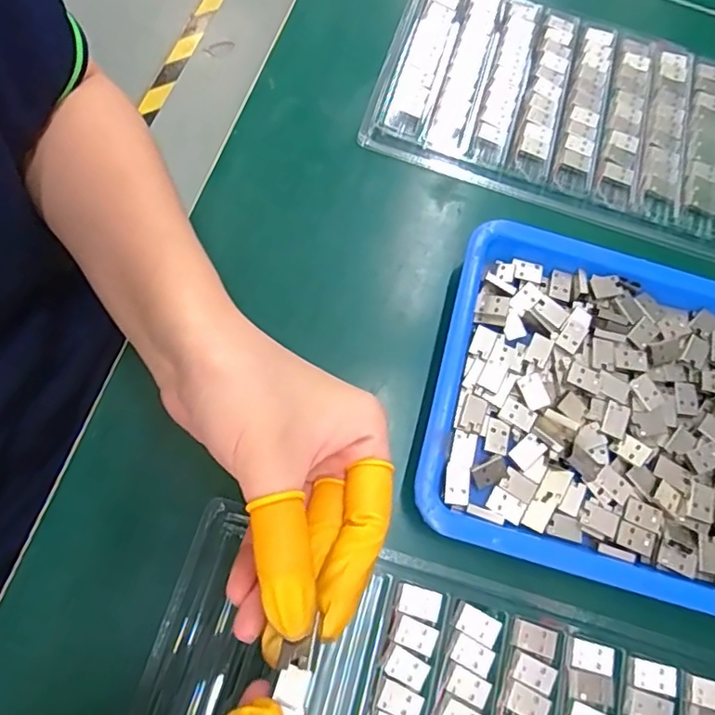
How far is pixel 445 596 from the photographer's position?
278 mm

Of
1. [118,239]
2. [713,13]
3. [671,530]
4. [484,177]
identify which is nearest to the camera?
[118,239]

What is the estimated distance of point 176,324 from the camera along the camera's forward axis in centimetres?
22.2

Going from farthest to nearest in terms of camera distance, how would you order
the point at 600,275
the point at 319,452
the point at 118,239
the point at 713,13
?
1. the point at 713,13
2. the point at 600,275
3. the point at 118,239
4. the point at 319,452

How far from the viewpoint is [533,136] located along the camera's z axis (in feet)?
1.207

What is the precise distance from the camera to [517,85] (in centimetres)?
38.1

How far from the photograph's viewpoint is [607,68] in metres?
0.392

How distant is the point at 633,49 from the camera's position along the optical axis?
15.84 inches

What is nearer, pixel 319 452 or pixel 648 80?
pixel 319 452

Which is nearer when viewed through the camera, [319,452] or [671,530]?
[319,452]

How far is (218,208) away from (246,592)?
21.7cm

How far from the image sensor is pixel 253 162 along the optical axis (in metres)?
0.347

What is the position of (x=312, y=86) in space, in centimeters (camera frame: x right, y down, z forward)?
(-3.0, -17.9, 37.4)

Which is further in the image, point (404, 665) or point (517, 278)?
point (517, 278)

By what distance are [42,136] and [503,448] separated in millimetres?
284

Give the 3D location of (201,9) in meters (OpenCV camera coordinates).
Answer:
(-0.378, -0.847, 1.364)

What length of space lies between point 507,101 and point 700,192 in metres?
0.136

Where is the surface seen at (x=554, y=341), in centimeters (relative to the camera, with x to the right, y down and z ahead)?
(10.6, -0.9, 31.6)

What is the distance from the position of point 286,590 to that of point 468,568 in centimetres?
13.0

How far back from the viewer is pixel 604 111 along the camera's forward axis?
381 millimetres

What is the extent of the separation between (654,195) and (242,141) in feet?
0.857

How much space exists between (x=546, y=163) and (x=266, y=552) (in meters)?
0.293

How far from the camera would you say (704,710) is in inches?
10.92
